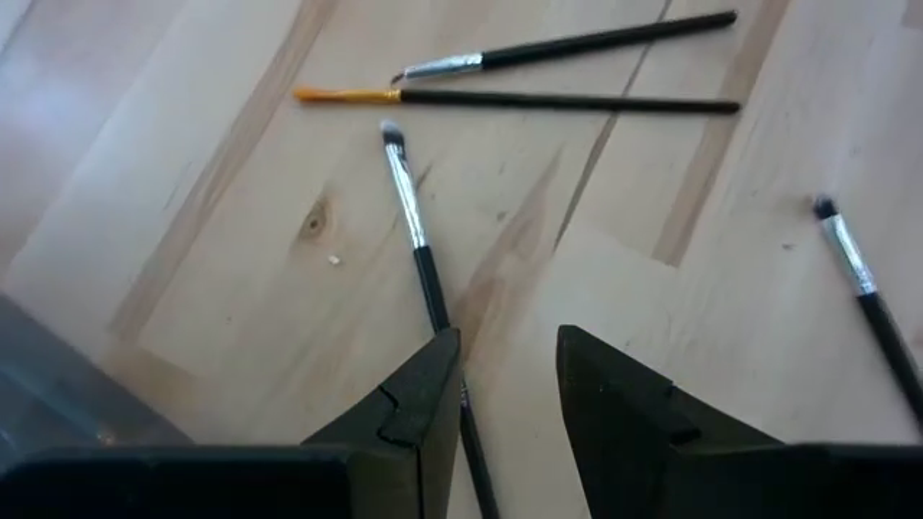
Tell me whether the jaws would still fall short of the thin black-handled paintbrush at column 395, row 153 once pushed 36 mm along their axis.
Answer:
yes
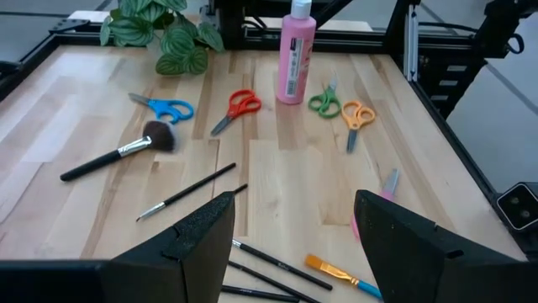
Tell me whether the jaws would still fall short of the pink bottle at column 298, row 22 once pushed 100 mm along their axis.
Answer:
yes
